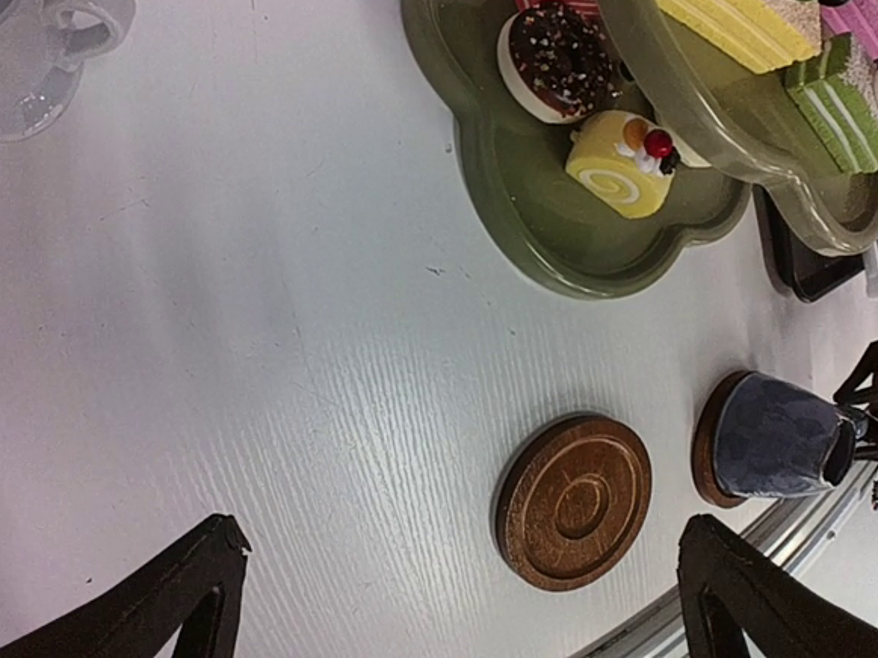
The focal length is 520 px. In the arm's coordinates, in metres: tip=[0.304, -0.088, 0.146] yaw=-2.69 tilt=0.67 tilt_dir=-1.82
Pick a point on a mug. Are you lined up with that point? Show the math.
Mug: pixel (44, 52)
Where the gripper would land if lowered vertically: (319, 420)
Offset right in the picture ≈ -0.119 m
Offset up in the picture ≈ 0.137 m
Picture right, in the arm's axes = (cos(yaw), sin(yaw)) = (cos(-2.69), sin(-2.69)) = (-0.900, -0.436)
Picture up, in the arm's axes = (-sin(yaw), cos(yaw)) = (0.436, -0.900)
Move = offset right × picture right + offset up × picture up = -0.119 × (-0.900, -0.436) + 0.137 × (0.436, -0.900) = (0.167, -0.071) m
New position = tip + move = (0.304, -0.088) + (0.167, -0.071) = (0.471, -0.159) m
Length of the move = √(0.167² + (-0.071)²) = 0.181 m
Lined up (within 0.02 m)? 0.181 ≥ 0.02, so no
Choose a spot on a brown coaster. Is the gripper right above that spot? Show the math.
Brown coaster: pixel (575, 498)
Where the gripper would land if lowered vertically: (319, 420)
Offset right in the picture ≈ 0.142 m
Offset up in the picture ≈ -0.059 m
Picture right, in the arm's axes = (cos(yaw), sin(yaw)) = (cos(-2.69), sin(-2.69)) = (-0.900, -0.436)
Picture up, in the arm's axes = (-sin(yaw), cos(yaw)) = (0.436, -0.900)
Move = offset right × picture right + offset up × picture up = 0.142 × (-0.900, -0.436) + (-0.059) × (0.436, -0.900) = (-0.154, -0.009) m
New position = tip + move = (0.304, -0.088) + (-0.154, -0.009) = (0.150, -0.097) m
Length of the move = √((-0.154)² + (-0.009)²) = 0.154 m
Lined up (within 0.02 m)? 0.154 ≥ 0.02, so no
